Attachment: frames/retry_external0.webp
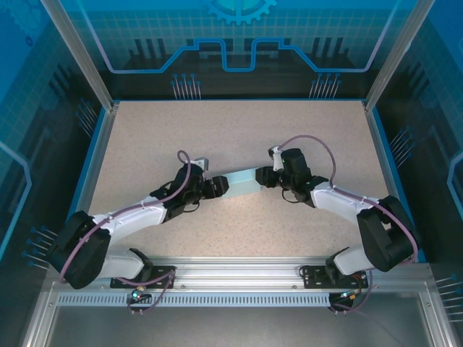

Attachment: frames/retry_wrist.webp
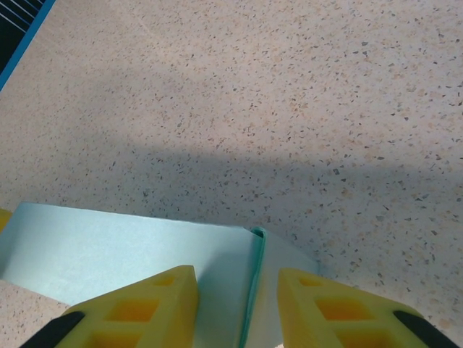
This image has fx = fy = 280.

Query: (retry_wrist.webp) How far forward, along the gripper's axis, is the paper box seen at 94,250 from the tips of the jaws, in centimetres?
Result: Close to 2.6 cm.
